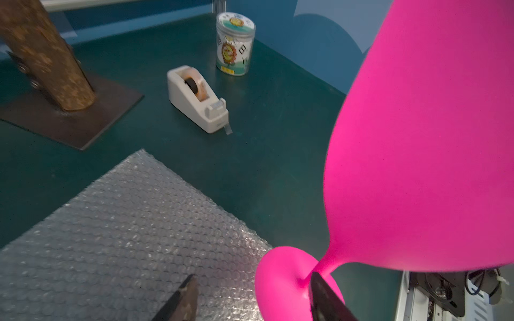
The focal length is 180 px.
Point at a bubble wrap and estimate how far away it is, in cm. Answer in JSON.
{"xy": [100, 262], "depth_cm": 18.7}
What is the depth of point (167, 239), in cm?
21.0
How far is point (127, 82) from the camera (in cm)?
32.7
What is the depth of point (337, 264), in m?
0.10
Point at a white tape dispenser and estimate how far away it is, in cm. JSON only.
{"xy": [193, 98], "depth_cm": 28.8}
